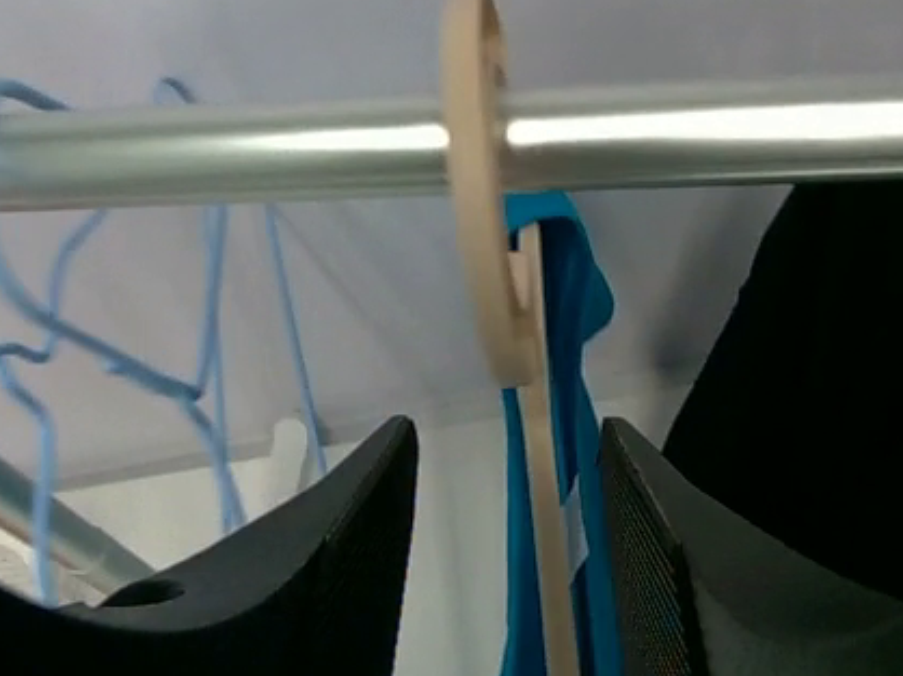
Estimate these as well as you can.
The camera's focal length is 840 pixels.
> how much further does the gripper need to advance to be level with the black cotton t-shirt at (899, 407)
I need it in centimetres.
12.5 centimetres
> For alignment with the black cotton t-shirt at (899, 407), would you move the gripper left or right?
Right
